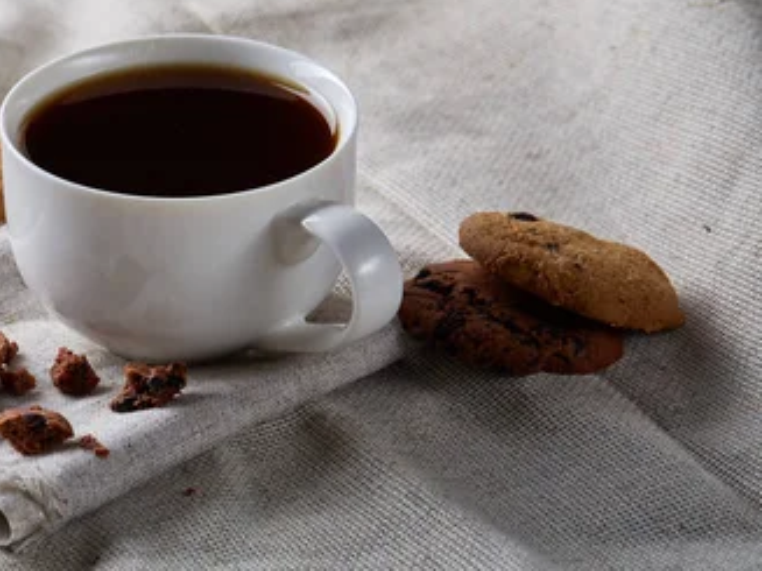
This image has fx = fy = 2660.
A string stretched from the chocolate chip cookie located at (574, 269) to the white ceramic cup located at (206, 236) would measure 4.5 inches.
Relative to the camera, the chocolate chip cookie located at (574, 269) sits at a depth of 29.9 inches.
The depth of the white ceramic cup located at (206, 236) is 28.4 inches.
